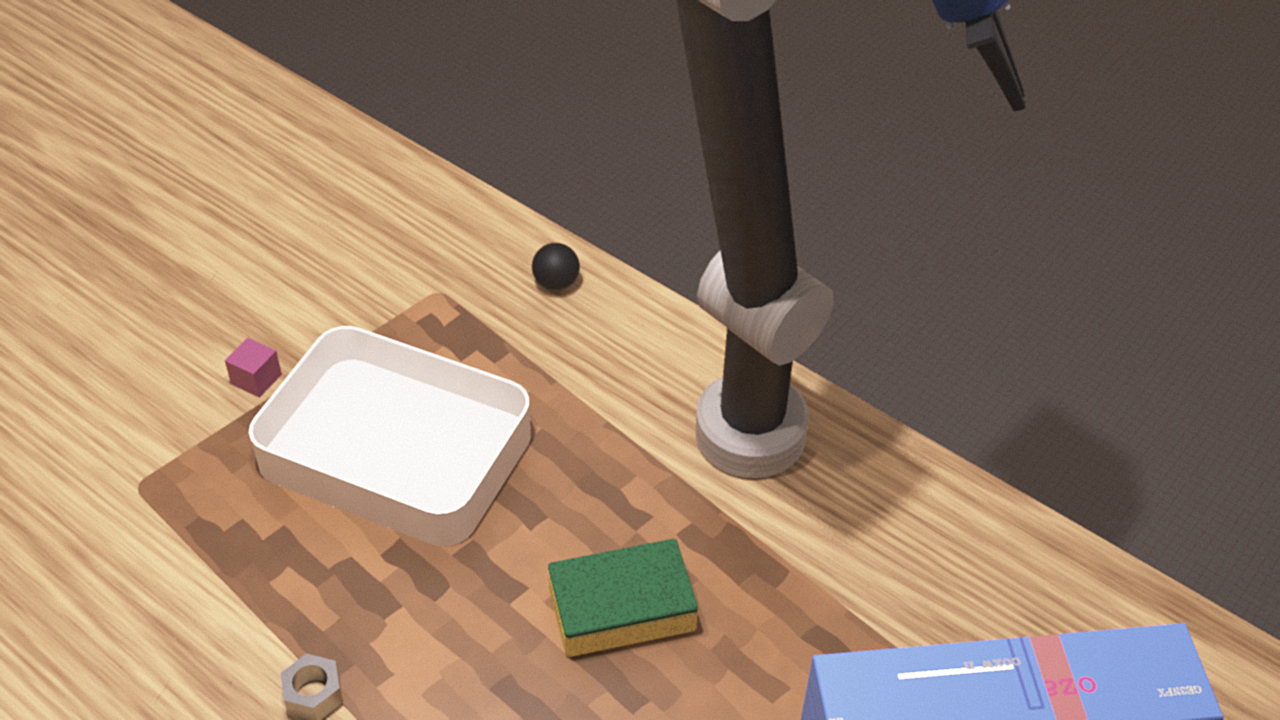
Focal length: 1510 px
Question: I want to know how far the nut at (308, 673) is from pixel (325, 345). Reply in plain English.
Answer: Straight line: 0.30 meters.

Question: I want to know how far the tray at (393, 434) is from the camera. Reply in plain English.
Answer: About 1.22 meters from the camera.

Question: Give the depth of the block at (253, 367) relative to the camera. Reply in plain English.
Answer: Around 1.23 meters.

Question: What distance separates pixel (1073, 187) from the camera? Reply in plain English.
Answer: 2.53 meters.

